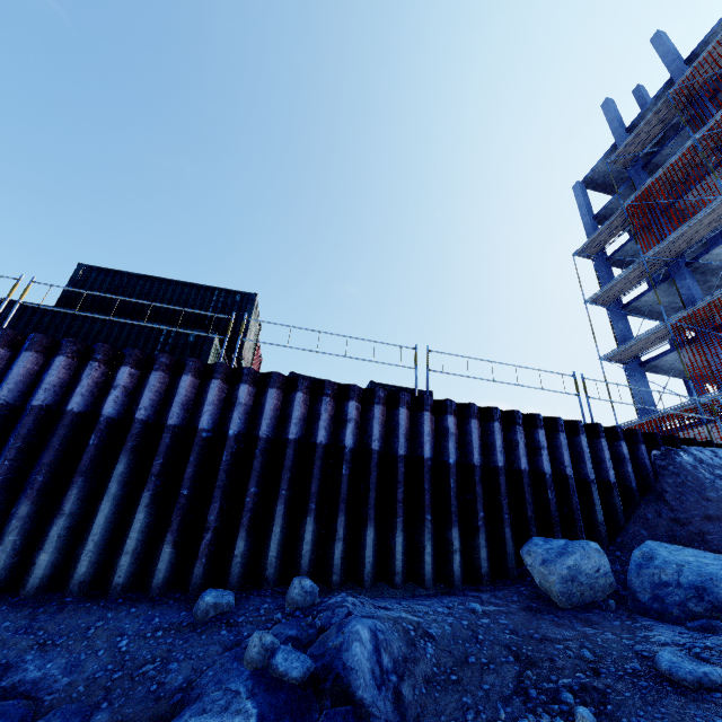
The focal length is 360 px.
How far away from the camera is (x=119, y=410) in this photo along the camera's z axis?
5977 millimetres

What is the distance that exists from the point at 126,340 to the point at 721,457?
1477cm

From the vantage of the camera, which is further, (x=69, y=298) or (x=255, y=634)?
(x=69, y=298)

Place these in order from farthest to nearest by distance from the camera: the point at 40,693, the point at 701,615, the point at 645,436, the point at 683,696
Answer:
1. the point at 645,436
2. the point at 701,615
3. the point at 40,693
4. the point at 683,696

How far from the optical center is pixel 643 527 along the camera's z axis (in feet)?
21.5

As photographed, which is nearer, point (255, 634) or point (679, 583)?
point (255, 634)

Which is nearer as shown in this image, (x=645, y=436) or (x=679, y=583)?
(x=679, y=583)

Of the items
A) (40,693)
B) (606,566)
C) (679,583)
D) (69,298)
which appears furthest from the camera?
(69,298)

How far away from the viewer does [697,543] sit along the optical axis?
5.91 m

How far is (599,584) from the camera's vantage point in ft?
16.3

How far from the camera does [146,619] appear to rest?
14.7ft

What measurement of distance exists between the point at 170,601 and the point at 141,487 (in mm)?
1670

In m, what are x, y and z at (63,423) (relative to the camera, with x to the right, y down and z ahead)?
(-4.64, 0.98, 5.64)

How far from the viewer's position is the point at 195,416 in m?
6.21

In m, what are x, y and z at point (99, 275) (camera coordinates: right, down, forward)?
(-9.04, -2.95, 12.49)

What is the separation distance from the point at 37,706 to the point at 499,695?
14.0ft

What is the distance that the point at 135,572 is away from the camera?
511cm

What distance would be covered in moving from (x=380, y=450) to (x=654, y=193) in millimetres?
23509

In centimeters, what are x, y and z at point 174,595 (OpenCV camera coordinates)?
(-260, 325, 502)

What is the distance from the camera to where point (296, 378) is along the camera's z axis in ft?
22.5

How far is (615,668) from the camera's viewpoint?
3.52 m

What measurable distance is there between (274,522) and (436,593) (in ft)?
9.04

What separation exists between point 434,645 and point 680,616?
118 inches
